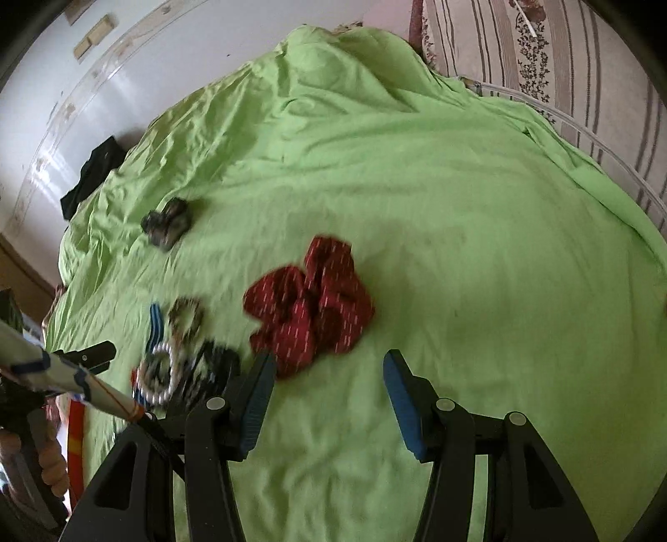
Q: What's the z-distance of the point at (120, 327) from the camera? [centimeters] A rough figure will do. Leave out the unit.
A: 30
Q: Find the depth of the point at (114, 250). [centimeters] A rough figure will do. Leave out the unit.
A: 46
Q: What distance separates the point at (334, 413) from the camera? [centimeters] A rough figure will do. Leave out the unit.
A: 14
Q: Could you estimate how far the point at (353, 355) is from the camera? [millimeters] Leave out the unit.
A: 159
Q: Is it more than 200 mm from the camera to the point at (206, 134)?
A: yes
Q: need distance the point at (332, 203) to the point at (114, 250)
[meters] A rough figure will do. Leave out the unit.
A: 0.56
